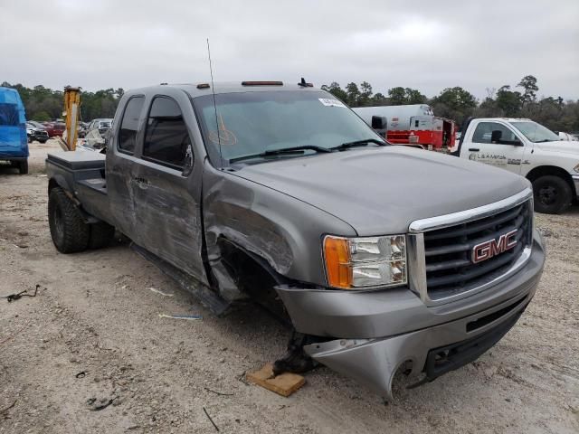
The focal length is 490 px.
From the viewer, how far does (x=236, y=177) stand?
3.00 meters

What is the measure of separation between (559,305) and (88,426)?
12.9ft

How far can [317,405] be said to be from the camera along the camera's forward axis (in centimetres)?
286

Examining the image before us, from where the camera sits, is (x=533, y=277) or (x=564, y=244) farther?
(x=564, y=244)

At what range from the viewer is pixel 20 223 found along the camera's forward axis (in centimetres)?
791

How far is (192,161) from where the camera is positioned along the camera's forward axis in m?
3.40

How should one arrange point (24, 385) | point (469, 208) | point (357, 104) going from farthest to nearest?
1. point (357, 104)
2. point (24, 385)
3. point (469, 208)

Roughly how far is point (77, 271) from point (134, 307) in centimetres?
141

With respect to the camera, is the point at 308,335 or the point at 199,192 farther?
the point at 199,192

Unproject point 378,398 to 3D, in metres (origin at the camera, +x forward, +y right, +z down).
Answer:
(2.94, 0.53, 1.09)

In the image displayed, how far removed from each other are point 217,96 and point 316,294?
2.00 metres

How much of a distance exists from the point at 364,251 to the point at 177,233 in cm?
174

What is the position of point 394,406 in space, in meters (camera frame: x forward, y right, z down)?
(2.87, 0.62, 1.11)

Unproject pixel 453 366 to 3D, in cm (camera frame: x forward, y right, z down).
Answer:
(250, 84, 76)

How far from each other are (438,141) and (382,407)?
22357 millimetres

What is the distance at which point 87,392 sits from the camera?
3.01m

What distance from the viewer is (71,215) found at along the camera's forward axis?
5.74 meters

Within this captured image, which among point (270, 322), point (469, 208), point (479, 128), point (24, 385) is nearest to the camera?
point (469, 208)

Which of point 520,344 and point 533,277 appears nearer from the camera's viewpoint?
point 533,277

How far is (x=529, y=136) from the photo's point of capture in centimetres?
955

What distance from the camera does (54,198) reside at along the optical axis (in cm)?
605

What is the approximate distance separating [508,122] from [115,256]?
7976 millimetres

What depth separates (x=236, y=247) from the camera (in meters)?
2.93
